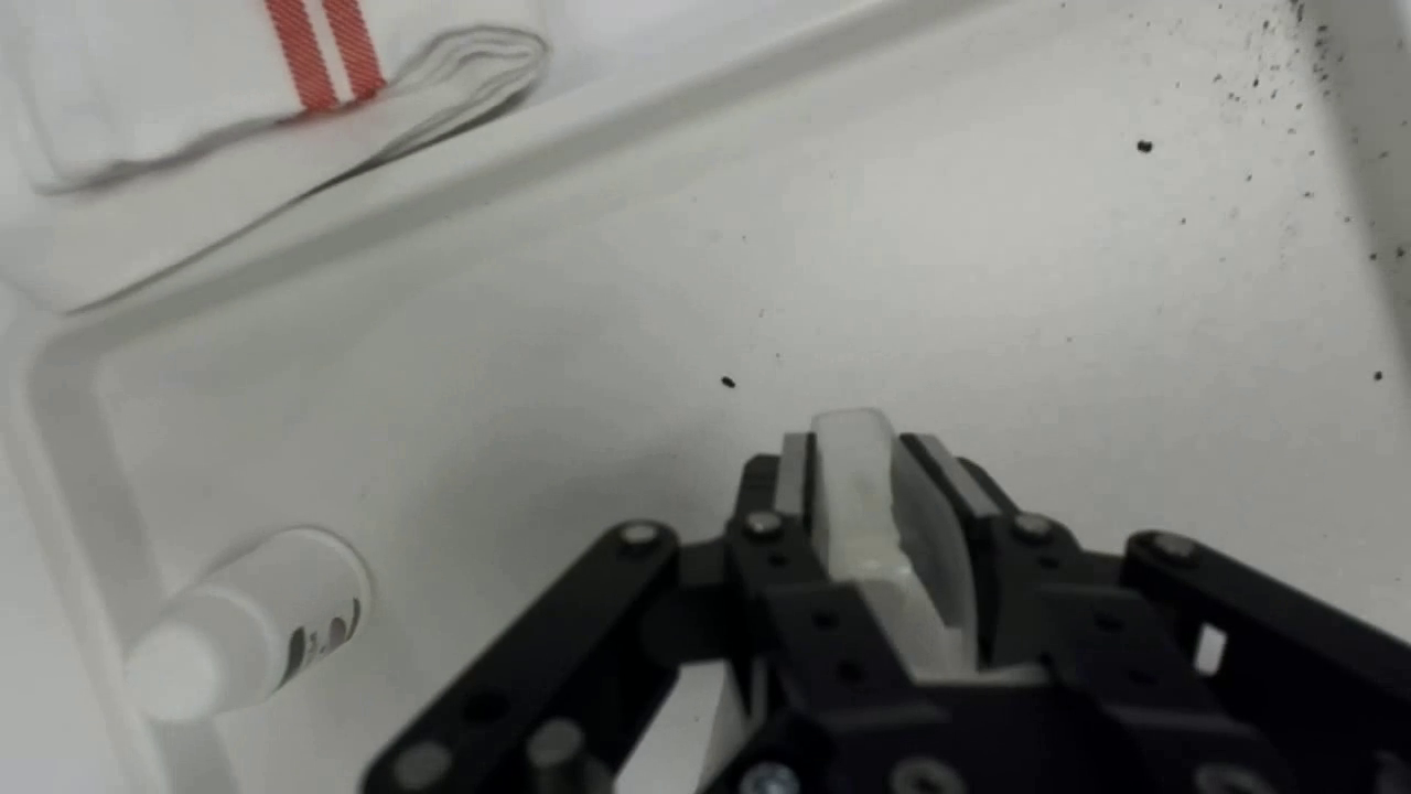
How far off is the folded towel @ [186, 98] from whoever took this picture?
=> 23.2 cm.
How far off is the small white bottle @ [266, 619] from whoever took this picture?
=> 23.7 cm.
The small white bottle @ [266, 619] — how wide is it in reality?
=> 4.0 cm.
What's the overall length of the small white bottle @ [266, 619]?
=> 7.7 cm.
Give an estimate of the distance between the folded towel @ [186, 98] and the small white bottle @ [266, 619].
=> 15.2 cm.
